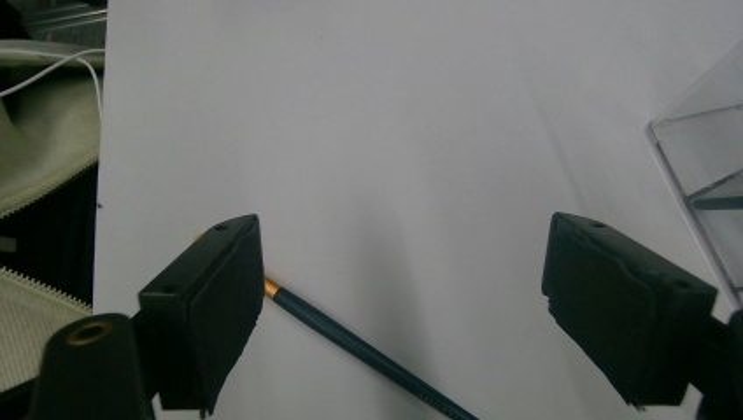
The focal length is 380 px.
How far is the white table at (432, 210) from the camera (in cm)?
18.2
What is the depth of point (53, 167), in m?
0.231
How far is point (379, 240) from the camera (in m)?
0.176
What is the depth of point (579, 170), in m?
0.182
